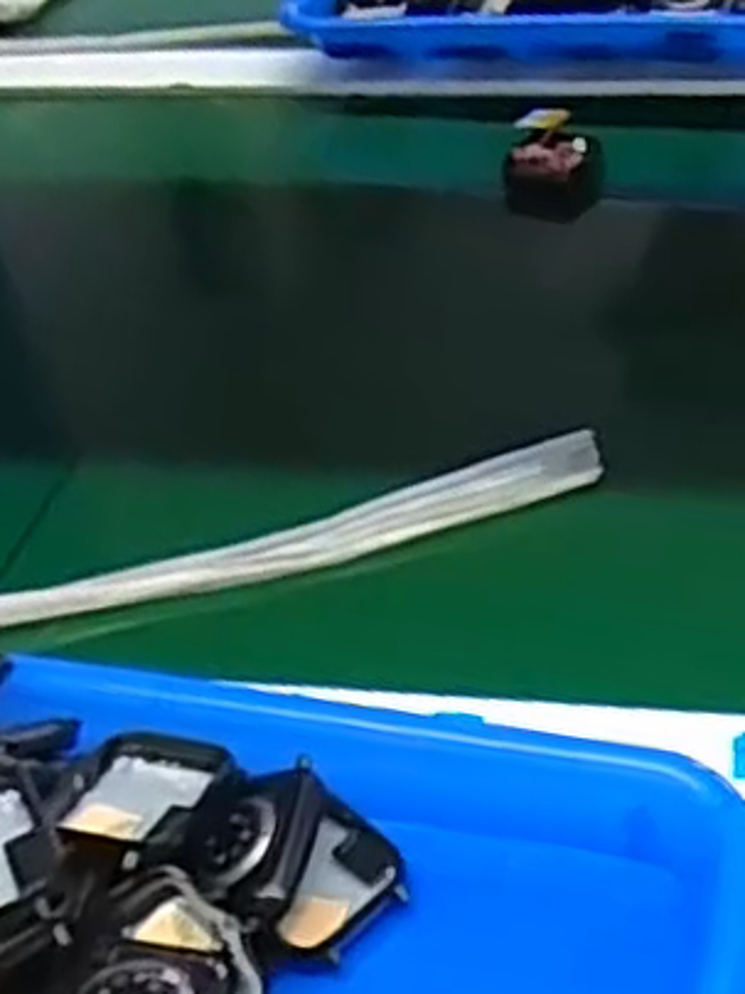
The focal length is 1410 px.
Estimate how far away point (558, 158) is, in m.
0.640
